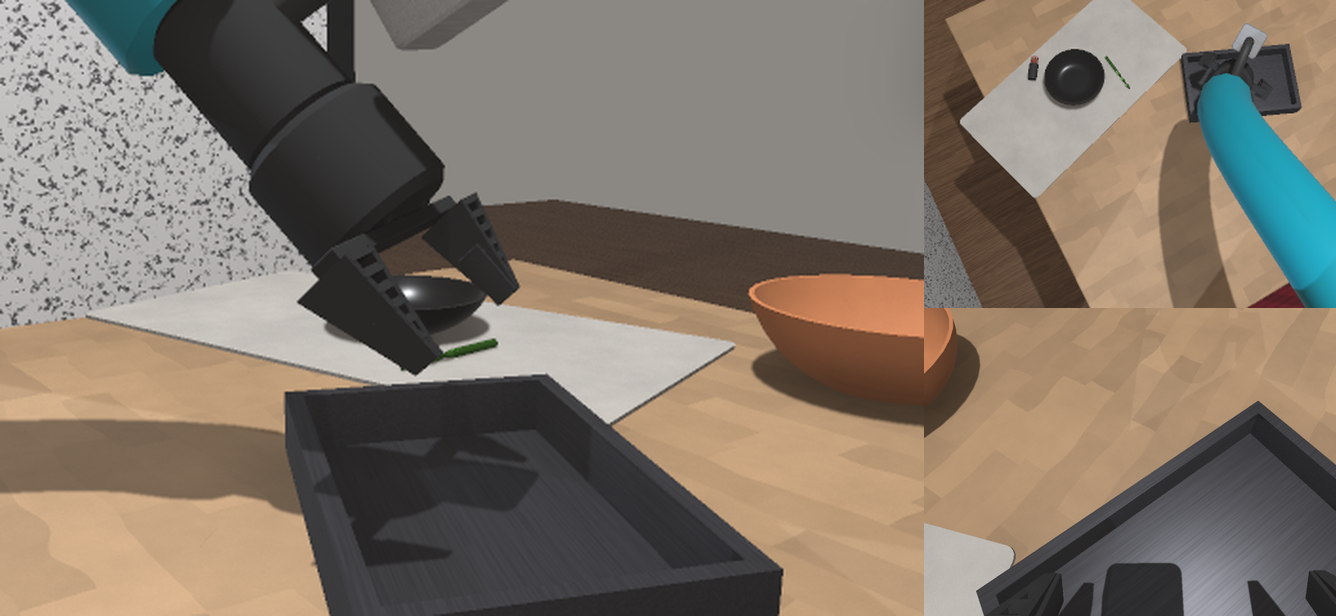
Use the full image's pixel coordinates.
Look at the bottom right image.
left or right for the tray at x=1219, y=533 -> right
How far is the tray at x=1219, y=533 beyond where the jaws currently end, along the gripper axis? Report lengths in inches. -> 2.9
